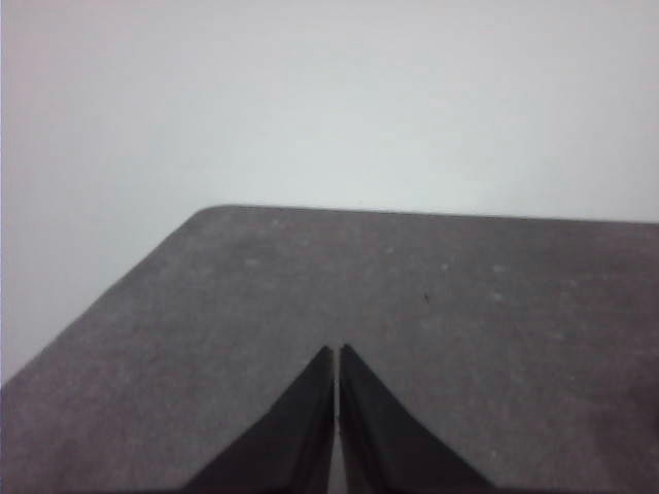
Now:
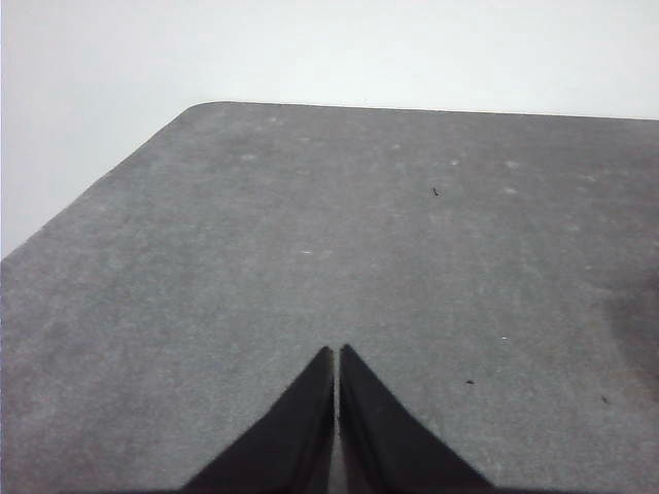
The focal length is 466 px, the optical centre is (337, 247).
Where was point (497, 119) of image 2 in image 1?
[484, 223]
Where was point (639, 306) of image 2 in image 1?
[622, 418]
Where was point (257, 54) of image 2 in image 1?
[262, 164]
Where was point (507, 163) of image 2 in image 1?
[493, 267]
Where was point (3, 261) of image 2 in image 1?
[18, 374]
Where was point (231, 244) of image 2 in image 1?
[234, 354]
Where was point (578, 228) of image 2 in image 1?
[561, 336]
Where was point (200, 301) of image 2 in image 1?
[203, 415]
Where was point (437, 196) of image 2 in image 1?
[428, 301]
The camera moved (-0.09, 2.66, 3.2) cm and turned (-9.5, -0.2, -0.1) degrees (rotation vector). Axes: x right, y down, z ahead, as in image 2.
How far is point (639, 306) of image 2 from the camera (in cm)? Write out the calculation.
Match in image 1: (622, 418)
Lens distortion: small
Corrected for the turn = (622, 418) rotated by (9.5, 0.2, 0.1) degrees = (611, 335)
Shift in y = 335 - 306 = 29 px
Pixels from centre = 335 - 247 = 88 px
Depth = (focal length * move down - pixels from centre * move ahead) / shift = (466 * 2.66 - 88 * 3.2) / 29 = (1239.56 - 281.6) / 29 = 957.96 / 29 = 33.0 cm
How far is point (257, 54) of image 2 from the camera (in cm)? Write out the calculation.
Match in image 1: (262, 164)
Lens distortion: small
Corrected for the turn = (262, 164) rotated by (9.5, 0.2, 0.1) degrees = (261, 81)
Shift in y = 81 - 54 = 27 px
Pixels from centre = 81 - 247 = -166 px
Depth = (focal length * move down - pixels from centre * move ahead) / shift = (466 * 2.66 - (-166) * 3.2) / 27 = (1239.56 - (-531.2)) / 27 = 1770.76 / 27 = 65.6 cm
